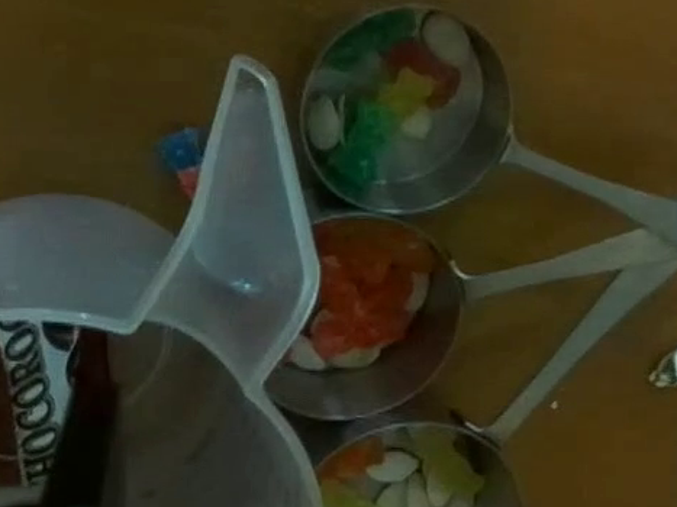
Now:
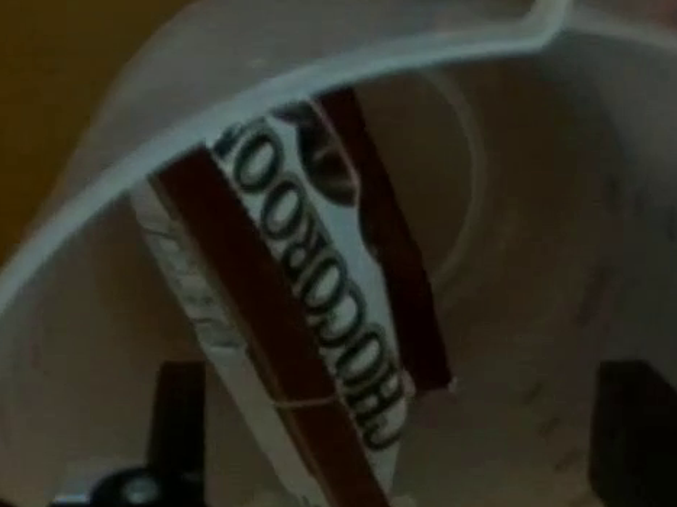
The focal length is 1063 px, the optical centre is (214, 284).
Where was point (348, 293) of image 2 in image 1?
[45, 400]
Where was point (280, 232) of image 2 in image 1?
[15, 356]
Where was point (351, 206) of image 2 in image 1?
[66, 351]
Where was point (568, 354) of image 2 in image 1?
[169, 479]
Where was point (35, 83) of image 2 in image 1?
out of view
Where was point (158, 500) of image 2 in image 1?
on the gripper
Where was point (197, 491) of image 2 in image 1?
on the gripper
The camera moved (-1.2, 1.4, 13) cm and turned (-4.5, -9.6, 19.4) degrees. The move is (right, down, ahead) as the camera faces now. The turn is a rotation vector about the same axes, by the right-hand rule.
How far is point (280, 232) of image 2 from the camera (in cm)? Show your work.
Same point in image 1: (15, 356)
Lens distortion: small
Corrected for the turn = (15, 356) rotated by (4.5, 9.6, -19.4) degrees = (213, 305)
Shift in y = 305 - 232 = 73 px
Pixels from centre = 305 - 284 = 21 px
Depth = (focal length * move down - pixels from centre * move ahead) / shift = (1063 * 1.4 - 21 * 13) / 73 = (1488.2 - 273) / 73 = 1215.2 / 73 = 16.6 cm
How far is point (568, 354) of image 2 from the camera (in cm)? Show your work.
Same point in image 1: (169, 479)
Lens distortion: small
Corrected for the turn = (169, 479) rotated by (4.5, 9.6, -19.4) degrees = (398, 371)
Shift in x = 398 - 568 = -170 px
Pixels from centre = 398 - 214 = 184 px
Depth = (focal length * move right - pixels from centre * move ahead) / shift = (1063 * (-1.2) - 184 * 13) / (-170) = (-1275.6 - 2392) / (-170) = -3667.6 / (-170) = 21.6 cm
